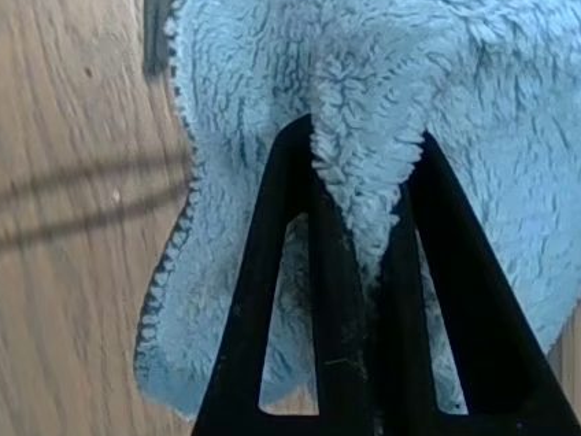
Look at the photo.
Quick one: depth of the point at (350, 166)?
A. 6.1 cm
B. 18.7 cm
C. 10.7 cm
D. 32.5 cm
C
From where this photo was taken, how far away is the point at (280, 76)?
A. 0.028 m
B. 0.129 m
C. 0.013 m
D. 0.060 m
B
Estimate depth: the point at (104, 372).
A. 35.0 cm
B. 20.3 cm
A
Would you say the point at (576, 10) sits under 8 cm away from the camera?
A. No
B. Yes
A
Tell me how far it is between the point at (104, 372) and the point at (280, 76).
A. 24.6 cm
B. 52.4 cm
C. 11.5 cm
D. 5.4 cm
A
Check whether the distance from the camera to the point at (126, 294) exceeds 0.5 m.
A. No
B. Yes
A
